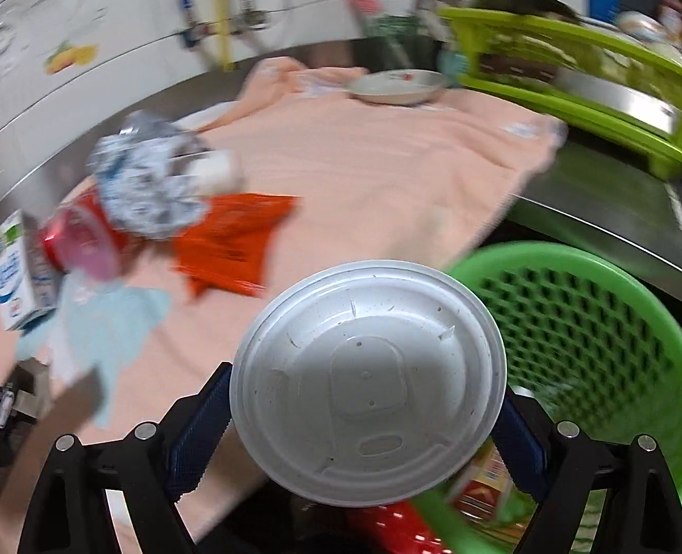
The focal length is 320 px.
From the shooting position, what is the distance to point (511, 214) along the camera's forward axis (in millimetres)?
272

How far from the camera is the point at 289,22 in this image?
58.5 centimetres

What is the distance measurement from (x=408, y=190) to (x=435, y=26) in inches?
20.47

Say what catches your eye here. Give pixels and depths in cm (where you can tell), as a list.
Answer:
- white plastic lid [367, 380]: 11.1 cm
- green mesh basket [593, 320]
- red stool [417, 533]: 28.8 cm

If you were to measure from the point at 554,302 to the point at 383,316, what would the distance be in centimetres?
24.1

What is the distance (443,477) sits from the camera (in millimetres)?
79

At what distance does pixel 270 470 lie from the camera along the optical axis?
0.09m

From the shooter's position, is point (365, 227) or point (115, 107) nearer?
point (365, 227)

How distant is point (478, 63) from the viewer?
347 millimetres

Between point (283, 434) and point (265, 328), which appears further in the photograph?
point (265, 328)

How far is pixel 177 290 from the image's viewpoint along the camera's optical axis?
0.706 feet

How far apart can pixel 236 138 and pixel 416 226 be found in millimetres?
345

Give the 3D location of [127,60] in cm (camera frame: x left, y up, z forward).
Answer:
(39.3, 39.2, 37.8)

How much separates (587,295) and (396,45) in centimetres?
60.6

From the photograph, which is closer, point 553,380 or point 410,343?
point 410,343

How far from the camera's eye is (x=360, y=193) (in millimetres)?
265

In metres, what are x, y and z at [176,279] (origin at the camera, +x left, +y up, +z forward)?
(0.128, -0.002, 0.225)

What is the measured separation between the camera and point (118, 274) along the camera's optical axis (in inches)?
9.57
